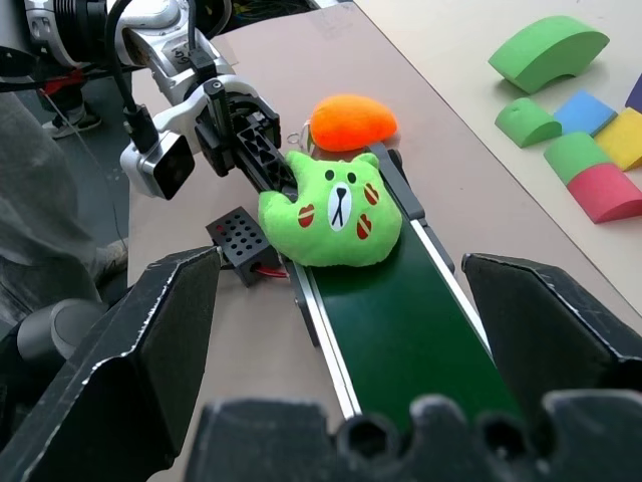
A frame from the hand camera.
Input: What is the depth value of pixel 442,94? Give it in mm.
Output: I'd estimate 497 mm.
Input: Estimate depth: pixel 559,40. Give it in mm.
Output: It's roughly 426 mm from the lens.
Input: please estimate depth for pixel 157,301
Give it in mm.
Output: About 65 mm.
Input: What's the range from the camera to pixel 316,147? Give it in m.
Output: It's 0.440 m away.
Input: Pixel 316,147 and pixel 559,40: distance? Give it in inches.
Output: It comes to 11.4 in.
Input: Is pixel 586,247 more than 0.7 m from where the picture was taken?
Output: Nope.
